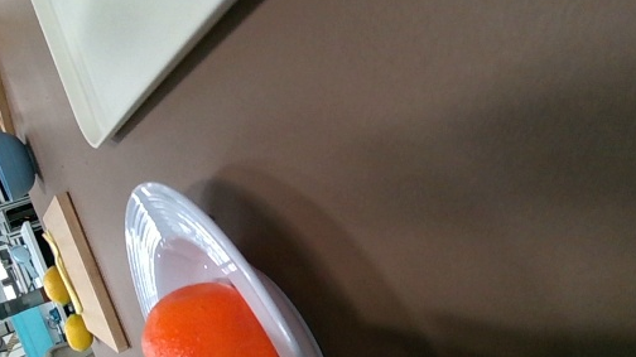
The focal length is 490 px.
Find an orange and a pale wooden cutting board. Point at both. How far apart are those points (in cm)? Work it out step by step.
Orange: pixel (210, 353), depth ≈ 21.8 cm
Pale wooden cutting board: pixel (62, 223), depth ≈ 72.6 cm
Offset across the image ≈ 29.6 cm
Depth offset = 72.6 - 21.8 = 50.8 cm
Straight-line distance = √(offset across the image² + depth offset²) = √(29.6² + 50.8²) = 58.8 cm
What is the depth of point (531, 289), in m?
0.121
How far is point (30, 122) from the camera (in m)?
0.757
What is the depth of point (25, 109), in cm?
76.2
